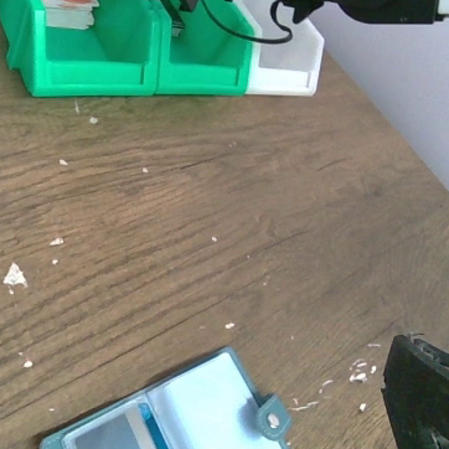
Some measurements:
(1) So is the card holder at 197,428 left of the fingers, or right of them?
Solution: right
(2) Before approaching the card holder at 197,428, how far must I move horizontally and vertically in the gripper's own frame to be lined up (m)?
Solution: right: 0.025 m / down: 0.192 m
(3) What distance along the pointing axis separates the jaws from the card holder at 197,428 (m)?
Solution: 0.144 m
